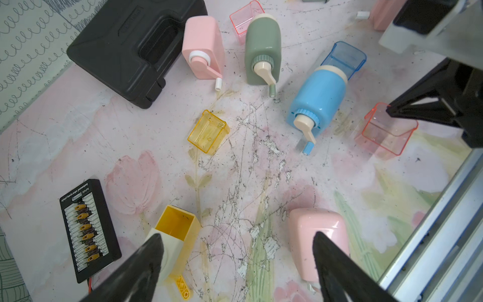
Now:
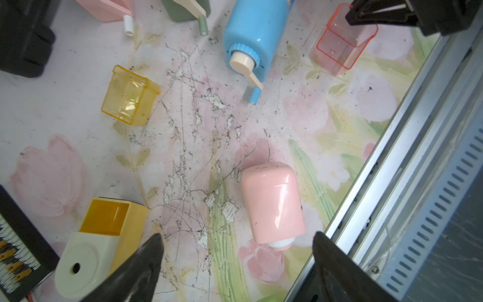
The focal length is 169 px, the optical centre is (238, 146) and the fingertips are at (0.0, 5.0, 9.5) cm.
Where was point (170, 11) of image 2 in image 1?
[248, 77]
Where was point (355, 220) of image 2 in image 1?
[404, 292]
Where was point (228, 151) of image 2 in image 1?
[277, 190]
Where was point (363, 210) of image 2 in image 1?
[413, 283]
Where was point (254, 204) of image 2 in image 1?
[305, 241]
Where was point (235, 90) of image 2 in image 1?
[290, 141]
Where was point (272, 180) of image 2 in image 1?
[323, 222]
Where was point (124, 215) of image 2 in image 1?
[189, 224]
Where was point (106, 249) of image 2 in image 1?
[174, 250]
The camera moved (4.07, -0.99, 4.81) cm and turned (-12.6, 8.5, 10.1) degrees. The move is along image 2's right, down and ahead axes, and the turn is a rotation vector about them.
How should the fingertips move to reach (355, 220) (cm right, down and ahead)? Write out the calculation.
Same point in image 1: (404, 292)
Lens distortion: small, but non-square pixels can throw off triangulation
Estimated depth: about 23.5 cm
Right of the camera: about 16.4 cm
Down from the camera: about 9.6 cm
From the fingertips = (right, down, depth) - fingertips = (16.4, 9.6, 23.5) - (0.0, 5.0, 9.5) = (16.4, 4.6, 14.0) cm
Would the fingertips close on that exact spot? no
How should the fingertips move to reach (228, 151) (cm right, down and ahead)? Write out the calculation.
Same point in image 1: (277, 190)
Lens distortion: small
Corrected for the turn = (277, 190) rotated by (12.6, -8.5, -10.1) degrees = (254, 147)
Disparity in x = 254 - 228 = 26 px
Pixels from centre = 254 - 238 = 16 px
Depth = (focal length * move right - pixels from centre * move ahead) / disparity = (169 * 4.07 - 16 * 4.81) / 26 = (687.83 - 76.96) / 26 = 610.87 / 26 = 23.5 cm
Right of the camera = (x - centre x) * depth / focal length = (228 - 238) * 23.5 / 169 = -1.4 cm
Down from the camera = (y - centre y) * depth / focal length = (151 - 146) * 23.5 / 169 = 0.7 cm
From the fingertips = (right, down, depth) - fingertips = (-1.4, 0.7, 23.5) - (0.0, 5.0, 9.5) = (-1.4, -4.3, 14.0) cm
Would the fingertips close on that exact spot? no
